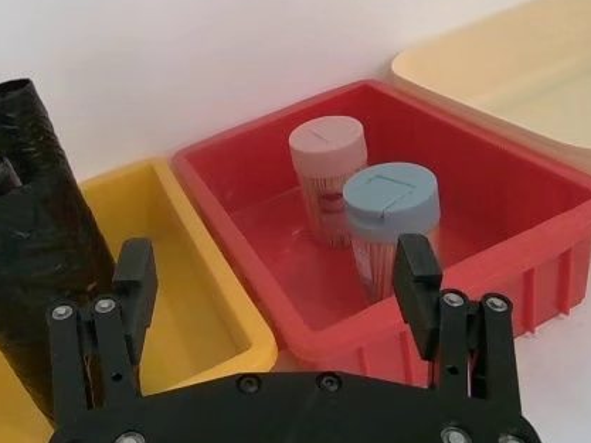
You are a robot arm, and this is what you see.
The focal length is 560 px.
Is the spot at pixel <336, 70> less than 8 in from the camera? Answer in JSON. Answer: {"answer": false}
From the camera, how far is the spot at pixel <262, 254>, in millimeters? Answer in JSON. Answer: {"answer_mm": 414}
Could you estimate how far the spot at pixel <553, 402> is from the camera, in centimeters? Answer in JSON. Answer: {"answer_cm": 28.3}
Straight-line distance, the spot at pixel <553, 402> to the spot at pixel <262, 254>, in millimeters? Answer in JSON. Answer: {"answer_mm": 210}
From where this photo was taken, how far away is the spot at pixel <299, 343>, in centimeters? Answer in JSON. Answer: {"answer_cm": 24.5}
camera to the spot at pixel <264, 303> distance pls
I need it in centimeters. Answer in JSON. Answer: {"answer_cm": 27.3}
